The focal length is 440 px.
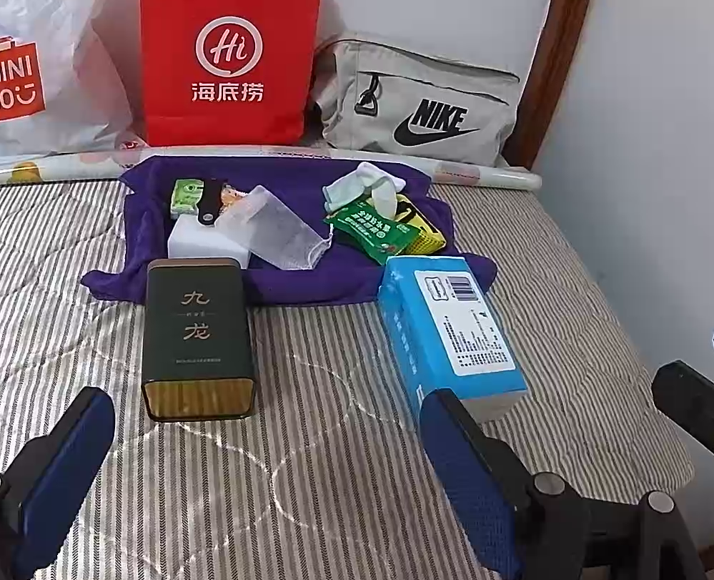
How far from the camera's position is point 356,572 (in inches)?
10.51

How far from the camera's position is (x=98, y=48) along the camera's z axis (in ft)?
1.349

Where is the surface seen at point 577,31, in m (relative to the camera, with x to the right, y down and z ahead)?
(0.452, -0.476, 0.661)

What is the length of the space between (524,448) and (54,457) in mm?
394

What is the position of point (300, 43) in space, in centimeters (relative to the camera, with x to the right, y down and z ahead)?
(-6.1, -31.8, 50.3)

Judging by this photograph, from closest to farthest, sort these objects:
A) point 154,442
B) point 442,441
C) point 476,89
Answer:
point 442,441 → point 154,442 → point 476,89

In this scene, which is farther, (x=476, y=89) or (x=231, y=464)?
(x=476, y=89)

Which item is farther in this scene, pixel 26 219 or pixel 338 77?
pixel 338 77

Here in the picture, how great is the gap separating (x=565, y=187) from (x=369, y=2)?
501 mm

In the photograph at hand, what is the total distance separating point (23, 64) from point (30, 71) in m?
0.013

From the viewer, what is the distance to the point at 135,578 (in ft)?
0.719

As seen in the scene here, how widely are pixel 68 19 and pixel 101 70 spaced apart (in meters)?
0.090

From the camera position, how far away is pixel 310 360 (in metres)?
0.384

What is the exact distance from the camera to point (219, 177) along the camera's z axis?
0.506m

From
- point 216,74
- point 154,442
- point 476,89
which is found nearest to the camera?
point 154,442

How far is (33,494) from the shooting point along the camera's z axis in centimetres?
5.8

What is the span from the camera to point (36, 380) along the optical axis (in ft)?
0.949

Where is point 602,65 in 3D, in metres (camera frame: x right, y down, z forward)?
(0.477, -0.394, 0.641)

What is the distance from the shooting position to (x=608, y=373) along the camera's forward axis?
0.471 meters

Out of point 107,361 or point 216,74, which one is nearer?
point 107,361

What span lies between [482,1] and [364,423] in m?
0.721

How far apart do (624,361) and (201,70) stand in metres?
0.663

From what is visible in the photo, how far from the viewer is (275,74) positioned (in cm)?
52.5
